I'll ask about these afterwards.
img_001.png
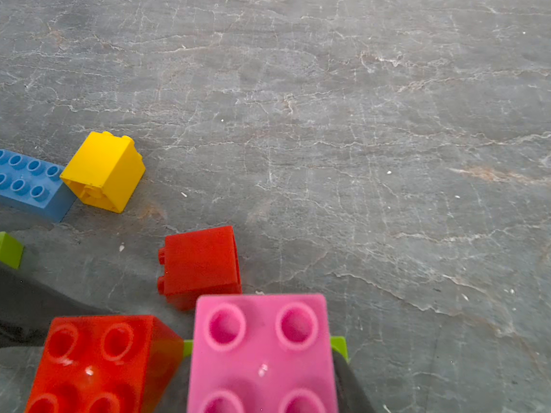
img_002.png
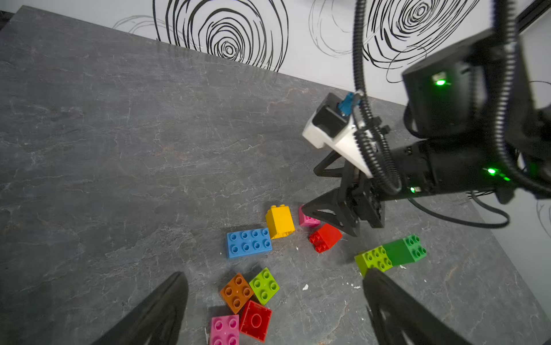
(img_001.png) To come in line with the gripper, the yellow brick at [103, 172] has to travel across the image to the right.
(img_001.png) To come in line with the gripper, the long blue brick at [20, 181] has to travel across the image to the right.
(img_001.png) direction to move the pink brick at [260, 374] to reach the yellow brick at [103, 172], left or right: left
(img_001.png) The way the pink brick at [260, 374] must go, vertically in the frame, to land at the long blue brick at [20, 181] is up.
